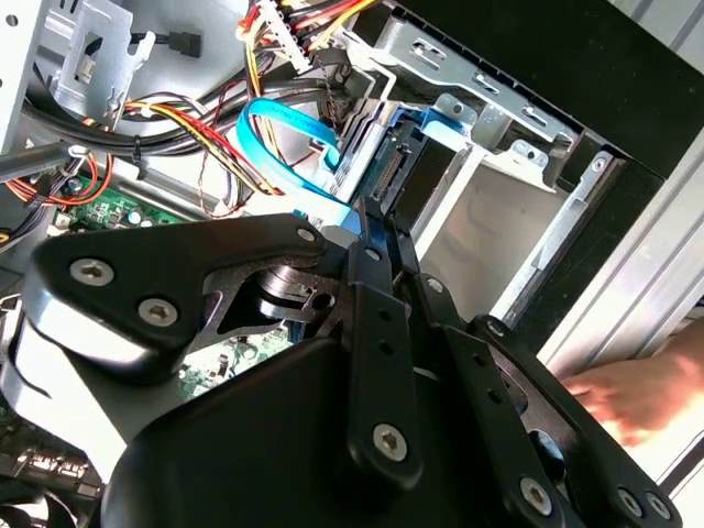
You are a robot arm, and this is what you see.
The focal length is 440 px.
Pick the farther one: pixel (391,300) or pixel (670,243). Pixel (670,243) is the more distant one.
Estimate, in the real 3D scene, the distance from pixel (86,298) to pixel (691,243). I get 459 mm.
how far behind pixel (545,400), depth-wise, is pixel (22,232)? 181 mm more distance.
Pixel (86,298) — depth? 65 mm or so.
